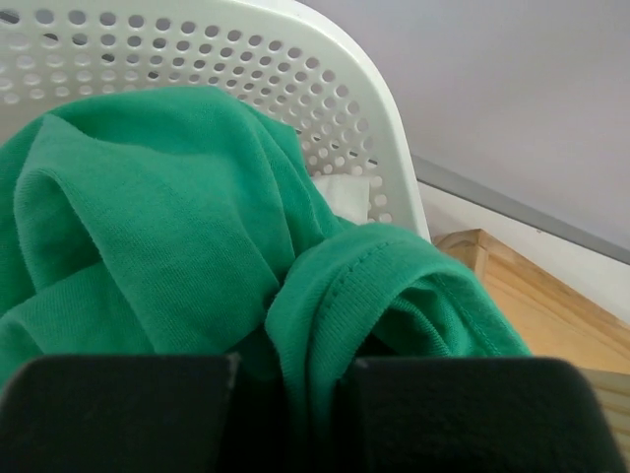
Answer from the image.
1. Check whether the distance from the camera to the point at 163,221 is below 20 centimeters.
yep
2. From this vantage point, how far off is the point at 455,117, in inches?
12.0 inches
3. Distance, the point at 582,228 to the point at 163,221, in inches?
22.1 inches
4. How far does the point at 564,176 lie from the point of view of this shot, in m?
0.379 meters
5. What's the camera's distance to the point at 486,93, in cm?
27.1 centimeters
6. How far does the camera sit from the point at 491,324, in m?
0.099 meters
